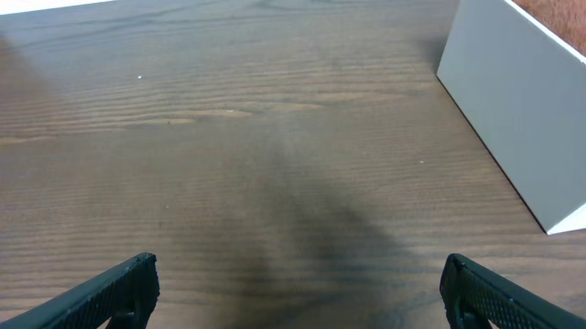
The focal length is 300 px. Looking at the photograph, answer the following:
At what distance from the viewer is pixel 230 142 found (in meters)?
0.29

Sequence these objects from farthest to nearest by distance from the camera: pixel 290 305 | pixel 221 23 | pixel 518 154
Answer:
pixel 221 23, pixel 518 154, pixel 290 305

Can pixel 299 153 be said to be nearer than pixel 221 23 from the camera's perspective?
Yes

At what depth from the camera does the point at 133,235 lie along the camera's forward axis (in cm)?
23.5

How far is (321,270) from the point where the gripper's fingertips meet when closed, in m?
0.12

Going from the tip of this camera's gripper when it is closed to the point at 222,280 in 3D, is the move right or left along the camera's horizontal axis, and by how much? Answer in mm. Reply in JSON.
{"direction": "left", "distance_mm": 50}

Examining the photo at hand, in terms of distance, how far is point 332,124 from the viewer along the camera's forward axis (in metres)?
0.29

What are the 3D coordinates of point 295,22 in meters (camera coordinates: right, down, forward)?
(0.000, -0.200, 0.415)

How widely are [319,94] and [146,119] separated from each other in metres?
0.19

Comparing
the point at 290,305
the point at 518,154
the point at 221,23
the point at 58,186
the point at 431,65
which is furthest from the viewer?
the point at 221,23

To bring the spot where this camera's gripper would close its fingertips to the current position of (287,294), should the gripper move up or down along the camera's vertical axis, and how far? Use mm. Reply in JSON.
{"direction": "down", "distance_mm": 53}

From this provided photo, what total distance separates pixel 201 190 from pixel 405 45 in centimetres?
28.8

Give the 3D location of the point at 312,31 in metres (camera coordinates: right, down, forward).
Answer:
(0.023, -0.178, 0.395)

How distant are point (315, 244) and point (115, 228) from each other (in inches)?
6.39

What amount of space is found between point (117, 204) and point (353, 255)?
0.20 metres

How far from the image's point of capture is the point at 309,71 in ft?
1.12

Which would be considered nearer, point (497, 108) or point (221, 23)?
point (497, 108)

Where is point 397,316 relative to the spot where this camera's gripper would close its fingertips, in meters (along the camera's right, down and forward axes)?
(0.064, 0.060, 0.087)

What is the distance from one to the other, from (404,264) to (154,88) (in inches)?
12.84

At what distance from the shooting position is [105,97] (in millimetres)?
351

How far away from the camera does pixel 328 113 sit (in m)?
0.30

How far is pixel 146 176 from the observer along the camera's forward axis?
10.62 inches

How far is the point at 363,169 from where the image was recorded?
0.25m

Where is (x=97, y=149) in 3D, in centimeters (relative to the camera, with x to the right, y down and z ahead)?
(-20.0, -1.6, 29.8)

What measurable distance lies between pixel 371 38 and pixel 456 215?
249 mm

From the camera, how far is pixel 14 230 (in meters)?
0.25
